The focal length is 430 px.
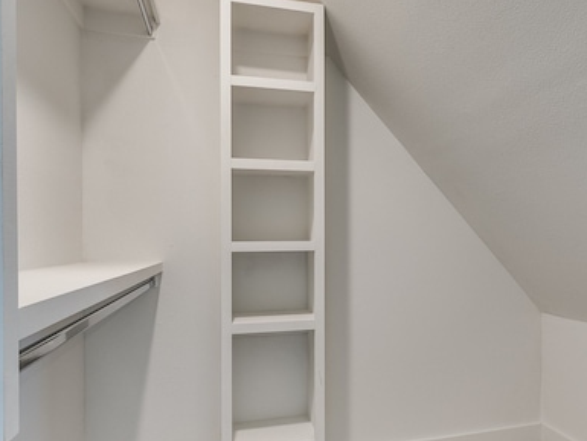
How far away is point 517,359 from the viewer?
1849 mm

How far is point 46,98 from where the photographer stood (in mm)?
1395

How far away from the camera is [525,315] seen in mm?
1871

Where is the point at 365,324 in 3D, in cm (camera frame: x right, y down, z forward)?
(31, 44, 177)

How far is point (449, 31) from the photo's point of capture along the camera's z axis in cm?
110

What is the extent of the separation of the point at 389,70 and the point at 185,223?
36.3 inches

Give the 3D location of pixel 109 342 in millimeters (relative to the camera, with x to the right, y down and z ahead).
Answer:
(-641, 445, 1662)

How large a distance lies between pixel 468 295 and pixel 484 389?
447mm

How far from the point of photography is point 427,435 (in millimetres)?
1764

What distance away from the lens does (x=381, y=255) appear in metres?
1.80

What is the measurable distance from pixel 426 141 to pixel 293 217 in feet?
1.96

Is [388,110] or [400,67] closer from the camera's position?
[400,67]

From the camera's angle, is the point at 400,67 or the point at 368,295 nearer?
the point at 400,67

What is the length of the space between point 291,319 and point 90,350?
2.39 ft

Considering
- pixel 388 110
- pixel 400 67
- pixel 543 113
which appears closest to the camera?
pixel 543 113

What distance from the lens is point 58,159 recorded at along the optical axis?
1475 mm

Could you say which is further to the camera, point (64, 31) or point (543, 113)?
point (64, 31)

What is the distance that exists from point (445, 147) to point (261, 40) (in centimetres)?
83

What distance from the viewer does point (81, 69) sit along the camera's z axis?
5.56 feet

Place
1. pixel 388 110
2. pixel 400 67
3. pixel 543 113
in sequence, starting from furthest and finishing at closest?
pixel 388 110 > pixel 400 67 > pixel 543 113

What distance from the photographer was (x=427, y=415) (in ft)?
5.82

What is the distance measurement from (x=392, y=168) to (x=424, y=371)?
90 cm

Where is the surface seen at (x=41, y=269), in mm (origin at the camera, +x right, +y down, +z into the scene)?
(-656, 138, 1291)
